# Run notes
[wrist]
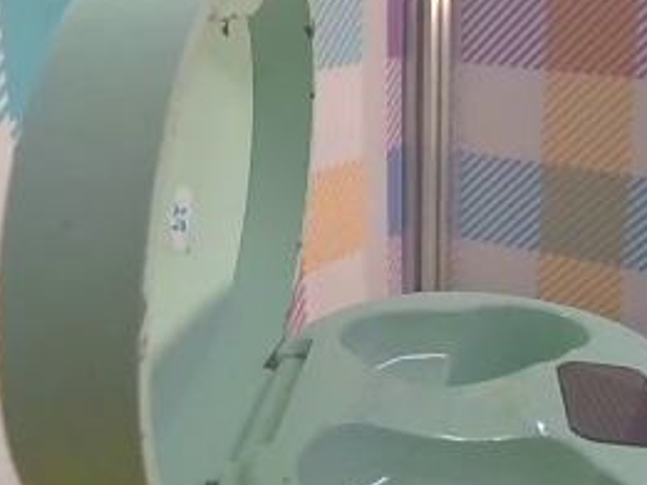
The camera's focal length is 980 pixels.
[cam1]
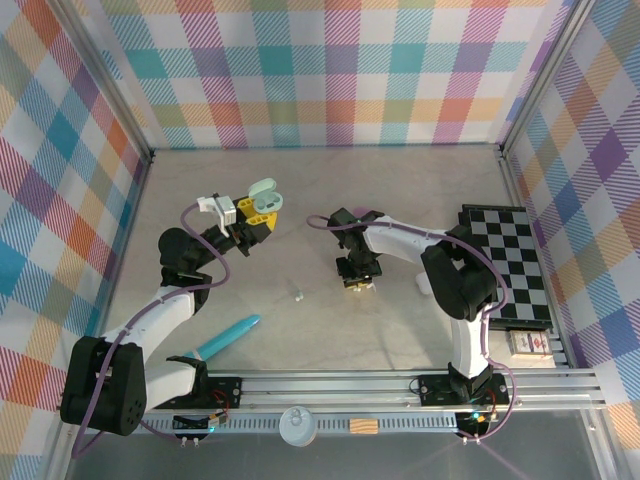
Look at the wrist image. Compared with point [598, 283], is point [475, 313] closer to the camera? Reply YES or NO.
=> YES.
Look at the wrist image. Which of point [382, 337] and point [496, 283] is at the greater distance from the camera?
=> point [496, 283]
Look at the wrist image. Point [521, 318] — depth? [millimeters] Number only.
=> 94
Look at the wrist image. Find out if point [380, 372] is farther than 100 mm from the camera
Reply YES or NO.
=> NO.
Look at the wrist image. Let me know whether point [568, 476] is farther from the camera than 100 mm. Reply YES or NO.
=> NO.
